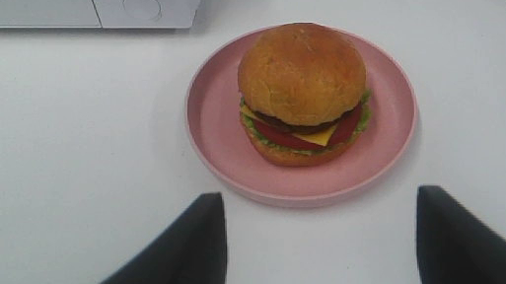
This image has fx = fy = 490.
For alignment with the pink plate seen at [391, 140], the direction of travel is right.
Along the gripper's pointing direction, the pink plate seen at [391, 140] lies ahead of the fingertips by 0.290 m.
